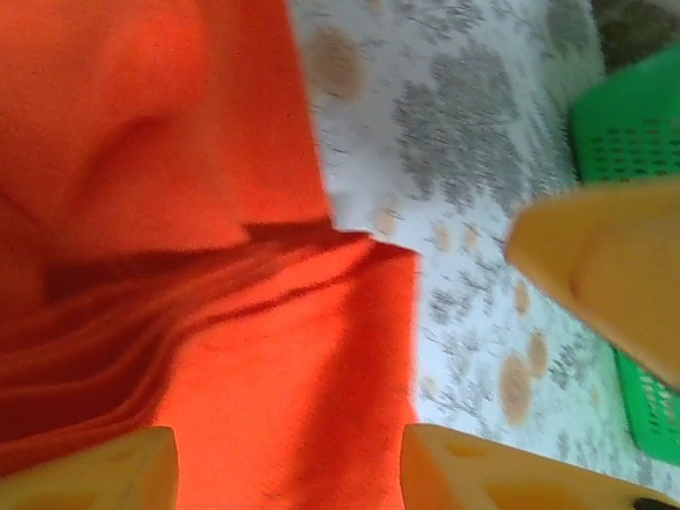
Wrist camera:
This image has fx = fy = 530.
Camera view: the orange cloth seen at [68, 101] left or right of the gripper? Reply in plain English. Aligning the TCP with the orange cloth seen at [68, 101] requires a shift to the left.
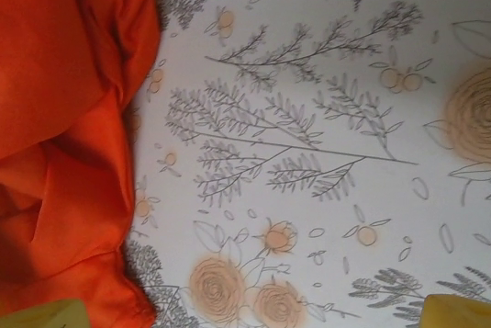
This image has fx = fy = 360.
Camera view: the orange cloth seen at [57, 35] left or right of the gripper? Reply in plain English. Aligning the TCP with the orange cloth seen at [57, 35] requires a shift to the left.
